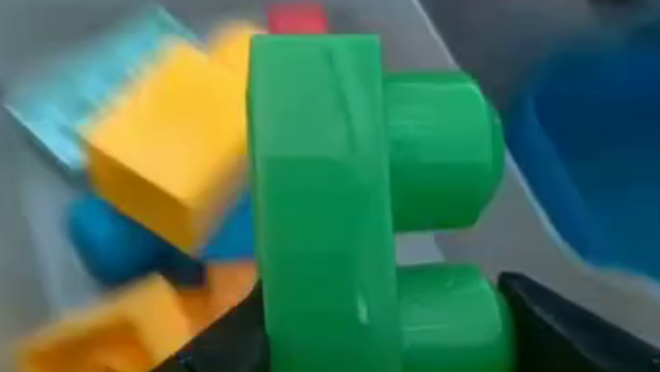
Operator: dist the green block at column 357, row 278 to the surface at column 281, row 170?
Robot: 0.017 m.
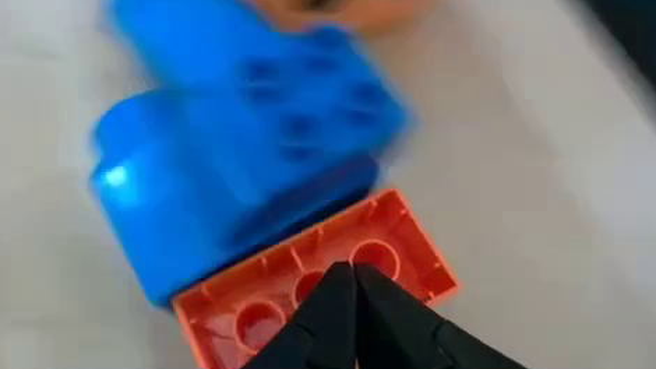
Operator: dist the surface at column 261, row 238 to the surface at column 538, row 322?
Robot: 0.090 m.
